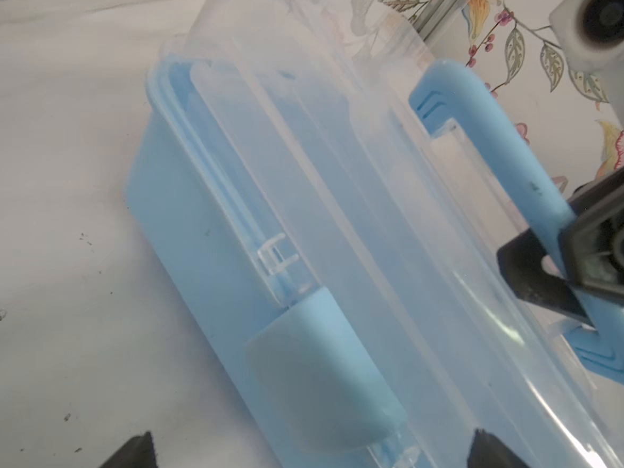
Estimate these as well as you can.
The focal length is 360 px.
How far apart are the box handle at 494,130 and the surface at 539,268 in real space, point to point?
4.2 cm

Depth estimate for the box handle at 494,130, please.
10.7 cm

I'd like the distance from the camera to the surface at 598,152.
54.3 cm

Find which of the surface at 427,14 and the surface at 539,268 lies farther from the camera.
the surface at 427,14

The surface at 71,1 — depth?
26.9 cm

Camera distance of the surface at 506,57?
61.3 cm

